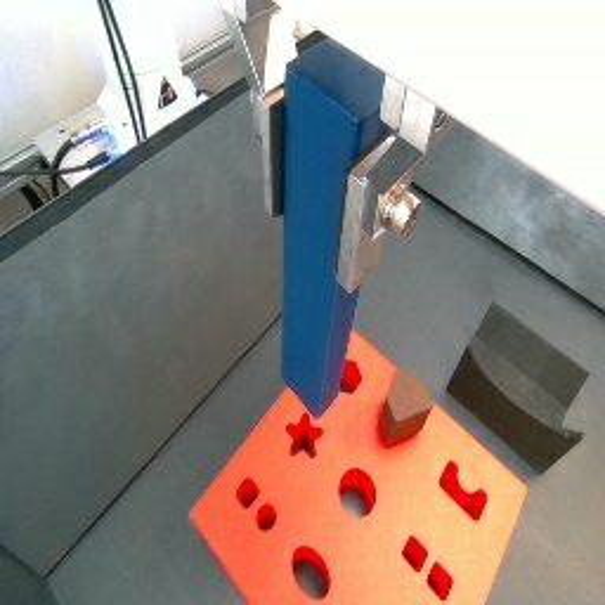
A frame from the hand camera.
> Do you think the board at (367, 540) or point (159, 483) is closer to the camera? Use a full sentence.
The nearer to the camera, of the board at (367, 540) and point (159, 483), is the board at (367, 540).
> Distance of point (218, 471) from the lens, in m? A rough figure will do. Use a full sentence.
Point (218, 471) sits 0.41 m from the camera.
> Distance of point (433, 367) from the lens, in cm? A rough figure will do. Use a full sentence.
Along the camera's viewing axis, point (433, 367) is 47 cm out.
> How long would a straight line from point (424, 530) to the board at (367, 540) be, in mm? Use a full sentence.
The actual distance between point (424, 530) and the board at (367, 540) is close to 53 mm.
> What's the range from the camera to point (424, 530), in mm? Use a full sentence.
From where the picture was taken, point (424, 530) is about 336 mm away.
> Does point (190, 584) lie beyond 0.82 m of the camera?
no
